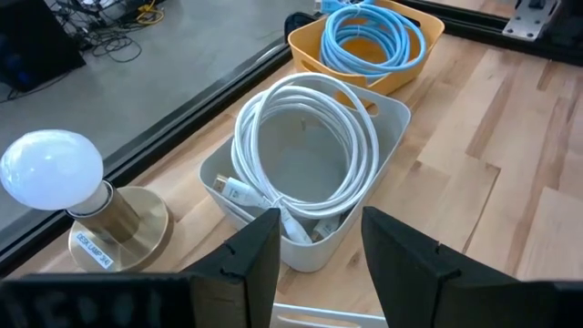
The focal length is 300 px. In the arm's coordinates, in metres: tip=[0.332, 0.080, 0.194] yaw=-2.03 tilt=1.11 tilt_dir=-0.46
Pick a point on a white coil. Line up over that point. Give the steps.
White coil: pixel (305, 137)
Where the gripper would land: (311, 317)
Error right in the image ≈ 0.004 m
Error up in the image ≈ 0.240 m
Image right, in the arm's axes = (cos(yaw), sin(yaw)) = (cos(-2.03), sin(-2.03)) = (-0.443, -0.896)
Image up, in the arm's axes = (-sin(yaw), cos(yaw)) = (0.896, -0.443)
Move = error right × image right + error up × image up = 0.004 × (-0.443, -0.896) + 0.240 × (0.896, -0.443) = (0.213, -0.110) m
Target = tip + move = (0.332, 0.080) + (0.213, -0.110) = (0.545, -0.030) m
Length of the move = √(0.213² + (-0.110)²) = 0.240 m
Lined up already (within 0.02 m)? 0.240 ≥ 0.02, so no
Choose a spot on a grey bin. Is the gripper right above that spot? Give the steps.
Grey bin: pixel (387, 123)
Where the gripper would land: (311, 317)
Error right in the image ≈ 0.095 m
Error up in the image ≈ 0.207 m
Image right, in the arm's axes = (cos(yaw), sin(yaw)) = (cos(-2.03), sin(-2.03)) = (-0.443, -0.896)
Image up, in the arm's axes = (-sin(yaw), cos(yaw)) = (0.896, -0.443)
Move = error right × image right + error up × image up = 0.095 × (-0.443, -0.896) + 0.207 × (0.896, -0.443) = (0.143, -0.177) m
Target = tip + move = (0.332, 0.080) + (0.143, -0.177) = (0.475, -0.097) m
Length of the move = √(0.143² + (-0.177)²) = 0.228 m
Lined up (within 0.02 m)? 0.228 ≥ 0.02, so no
